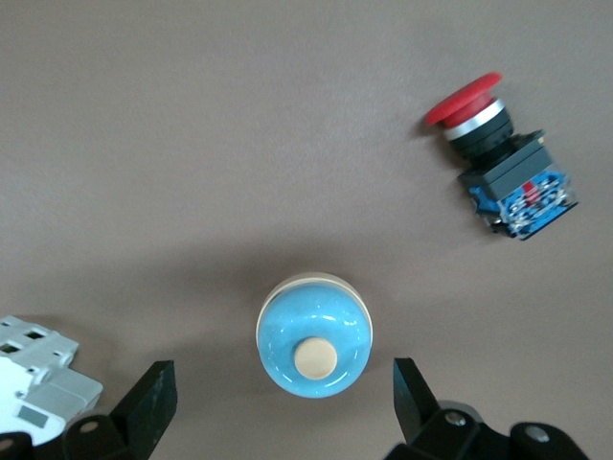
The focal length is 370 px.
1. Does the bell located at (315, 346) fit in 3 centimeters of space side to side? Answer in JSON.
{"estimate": false}
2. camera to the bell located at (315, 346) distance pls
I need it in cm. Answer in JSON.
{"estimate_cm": 17.1}
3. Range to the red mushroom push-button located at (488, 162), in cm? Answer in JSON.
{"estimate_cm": 18.1}
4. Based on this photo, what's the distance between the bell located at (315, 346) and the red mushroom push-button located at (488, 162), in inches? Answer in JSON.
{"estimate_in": 4.8}
